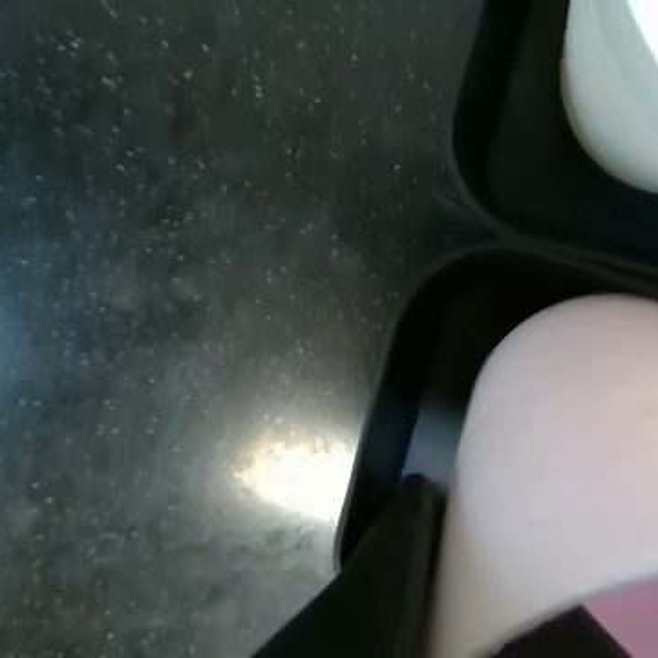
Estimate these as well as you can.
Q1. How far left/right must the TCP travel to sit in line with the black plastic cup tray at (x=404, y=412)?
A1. 7 mm to the left.

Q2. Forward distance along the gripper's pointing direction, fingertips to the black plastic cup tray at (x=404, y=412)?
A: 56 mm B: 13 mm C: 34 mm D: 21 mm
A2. A

